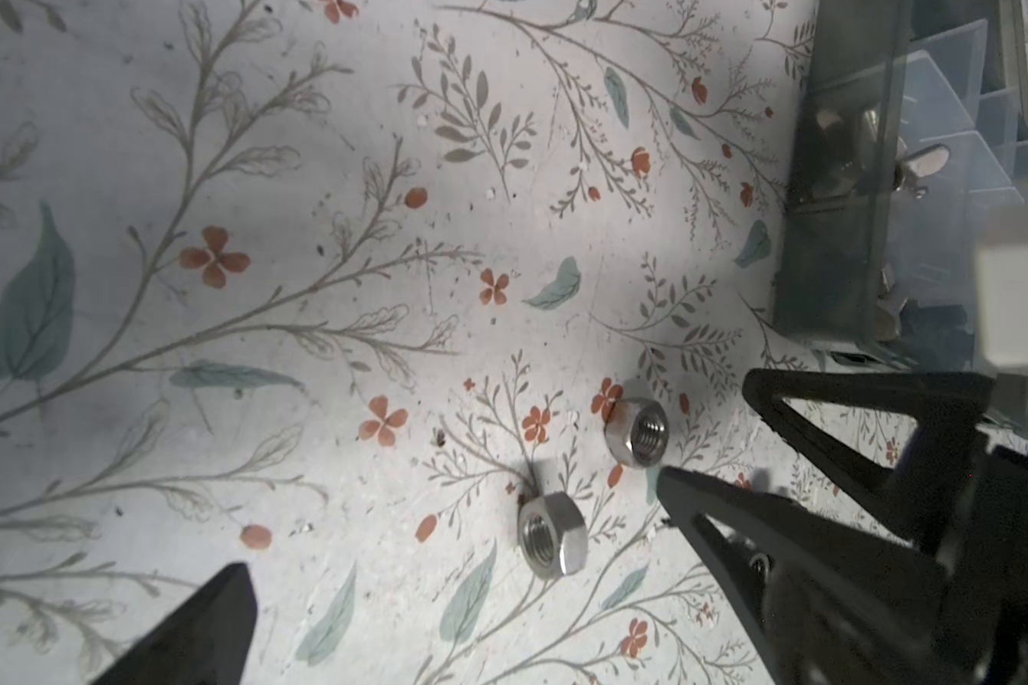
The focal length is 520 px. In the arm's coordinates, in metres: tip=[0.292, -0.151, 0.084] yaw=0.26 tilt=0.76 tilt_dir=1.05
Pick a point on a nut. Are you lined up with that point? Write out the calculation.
Nut: pixel (552, 525)
Spot straight below the gripper: (371, 491)
Error right in the image ~ 0.053 m
Error up in the image ~ -0.015 m
Image right, in the arm's axes = (cos(yaw), sin(yaw)) = (cos(0.26), sin(0.26)) = (0.966, 0.257)
Image up, in the arm's axes = (-sin(yaw), cos(yaw)) = (-0.257, 0.966)
Move = error right * image right + error up * image up = 0.053 * (0.966, 0.257) + (-0.015) * (-0.257, 0.966) = (0.055, -0.001) m
New position = tip + move = (0.292, -0.151) + (0.055, -0.001) = (0.347, -0.152) m
Distance to move = sqrt(0.055**2 + (-0.001)**2) = 0.055 m
Lined up (within 0.02 m)? 0.055 >= 0.02, so no
